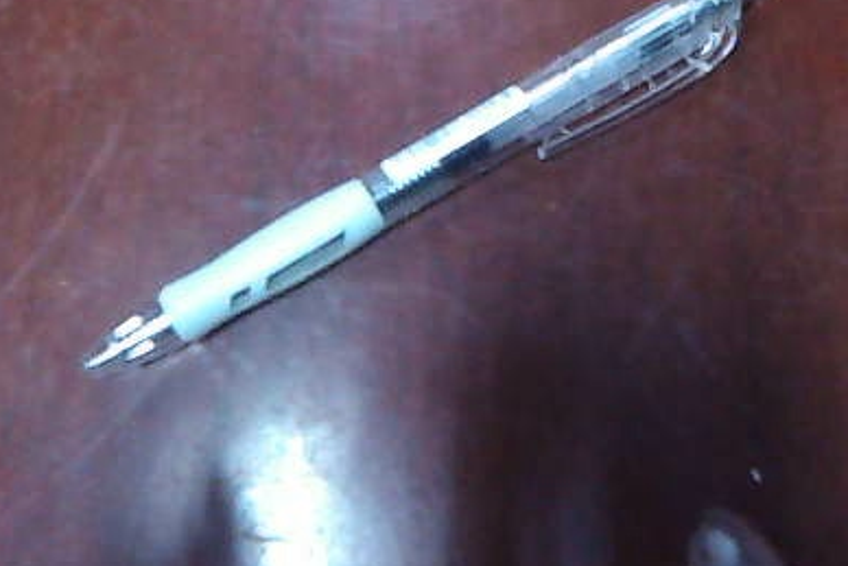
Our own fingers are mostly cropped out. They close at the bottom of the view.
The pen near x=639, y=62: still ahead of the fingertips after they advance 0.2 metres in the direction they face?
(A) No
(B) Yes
A

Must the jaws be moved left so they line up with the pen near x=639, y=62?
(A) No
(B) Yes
A

